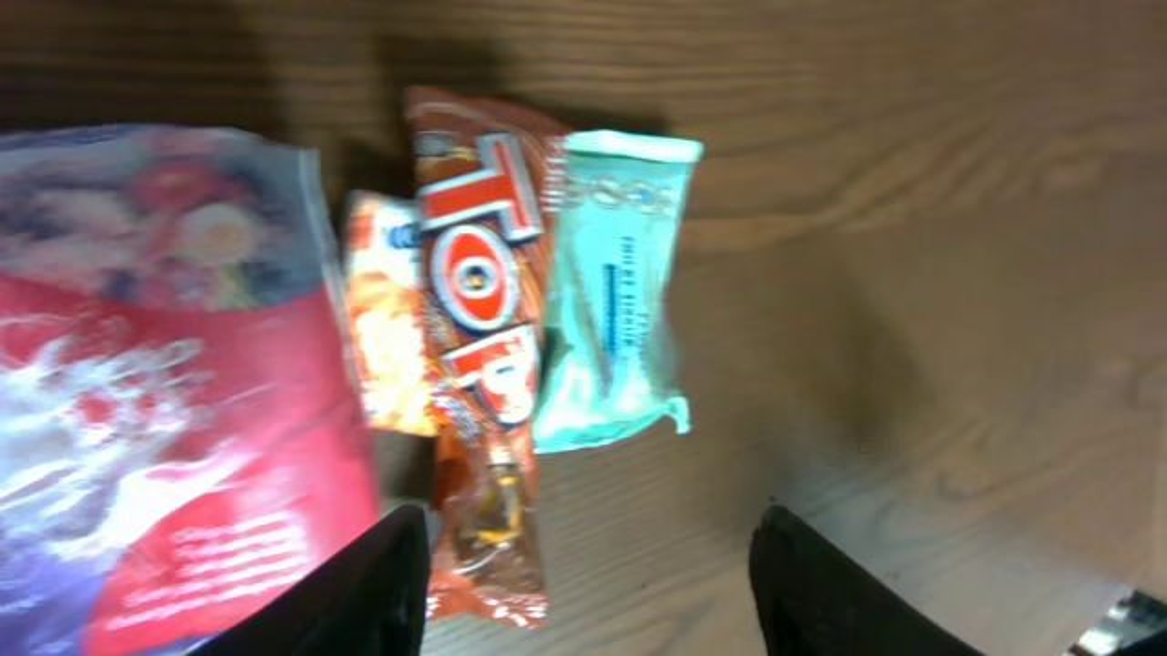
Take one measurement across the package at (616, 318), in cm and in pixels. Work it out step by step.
Physical span ≈ 12.1 cm
Endpoints: (611, 441), (625, 133)
Apparent span = √((625 − 611)² + (441 − 133)²) = 308 px
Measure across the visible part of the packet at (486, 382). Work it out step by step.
Physical span ≈ 16.6 cm
Endpoints: (486, 101), (486, 616)
Apparent span = 616 − 101 = 515 px
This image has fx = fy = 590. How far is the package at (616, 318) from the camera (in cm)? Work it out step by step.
Depth = focal length × physical span / apparent span = 590 × 12.1 / 308 = 23.2 cm
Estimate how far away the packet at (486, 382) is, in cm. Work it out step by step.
Depth = focal length × physical span / apparent span = 590 × 16.6 / 515 = 19.0 cm
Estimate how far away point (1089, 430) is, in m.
0.554
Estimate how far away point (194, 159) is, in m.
0.128
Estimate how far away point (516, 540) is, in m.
0.194
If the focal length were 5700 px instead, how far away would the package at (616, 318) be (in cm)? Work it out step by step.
Depth = focal length × physical span / apparent span = 5700 × 12.1 / 308 = 223.9 cm
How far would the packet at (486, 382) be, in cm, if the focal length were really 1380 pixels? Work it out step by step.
Depth = focal length × physical span / apparent span = 1380 × 16.6 / 515 = 44.5 cm
